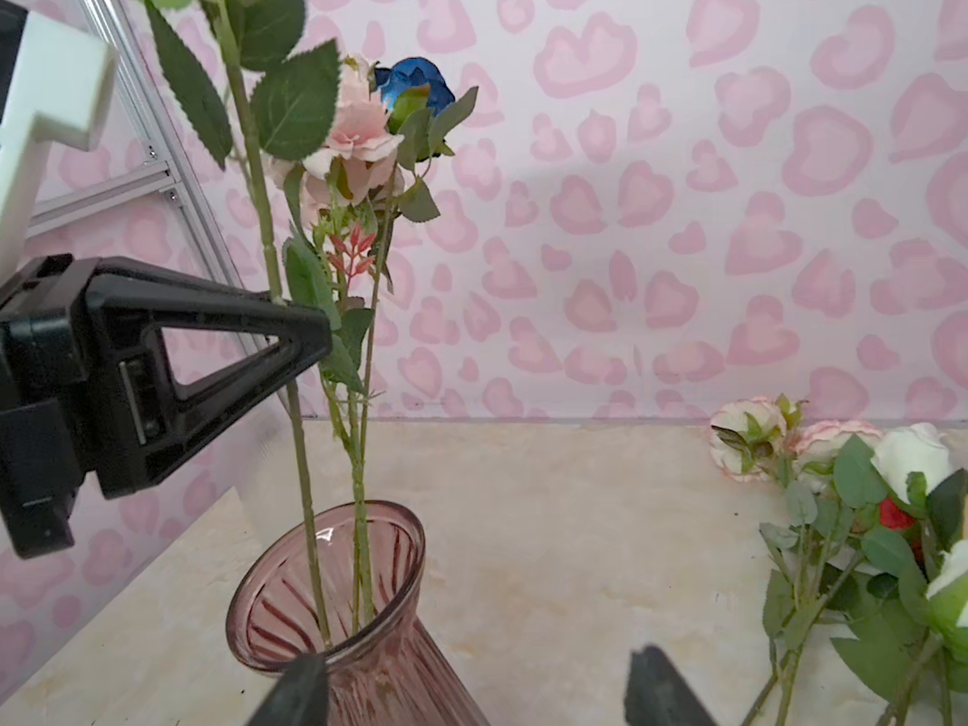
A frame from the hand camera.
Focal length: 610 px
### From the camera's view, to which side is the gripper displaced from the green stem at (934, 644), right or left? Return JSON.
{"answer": "left"}

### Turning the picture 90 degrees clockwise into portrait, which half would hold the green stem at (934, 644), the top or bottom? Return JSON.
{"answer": "bottom"}

